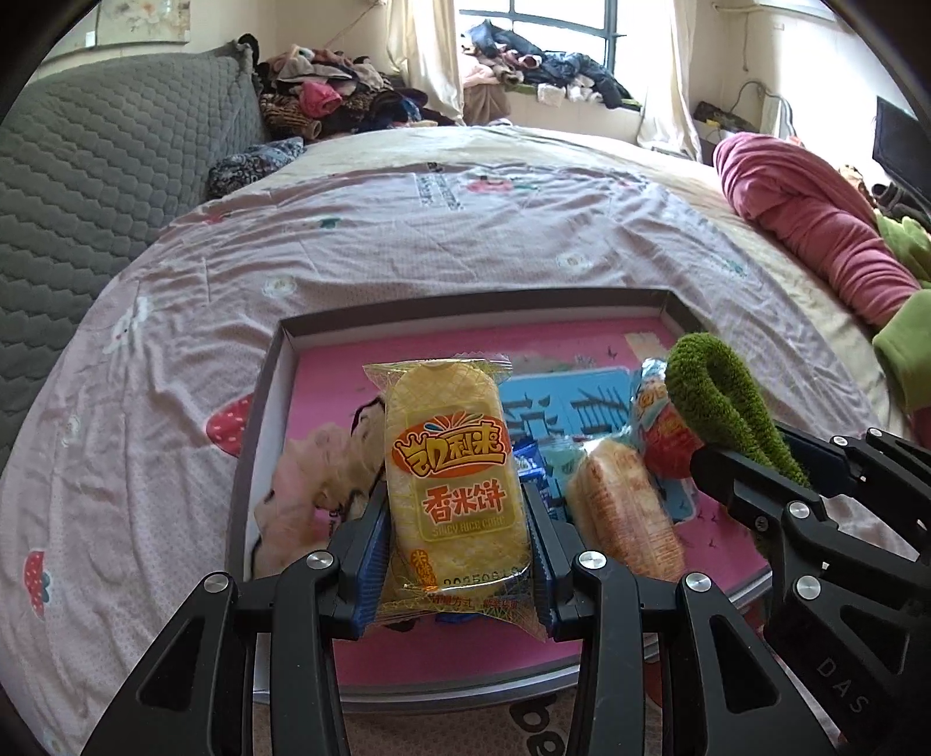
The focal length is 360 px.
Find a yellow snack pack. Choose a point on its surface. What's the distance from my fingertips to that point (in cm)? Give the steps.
Where the fingertips would meet: pixel (459, 492), depth ≈ 13.1 cm
Yellow snack pack: pixel (454, 489), depth ≈ 10.1 cm
Forward = object depth − fingertip depth = 10.1 − 13.1 = -3.0 cm
Right of the fingertips ≈ -0.1 cm
Down from the fingertips ≈ -0.9 cm
Straight-line distance = √(forward² + right² + down²) = √((-3.0)² + (-0.1)² + (-0.9)²) = 3.1 cm
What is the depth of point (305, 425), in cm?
20.4
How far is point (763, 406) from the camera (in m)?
0.097
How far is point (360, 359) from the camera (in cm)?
23.6
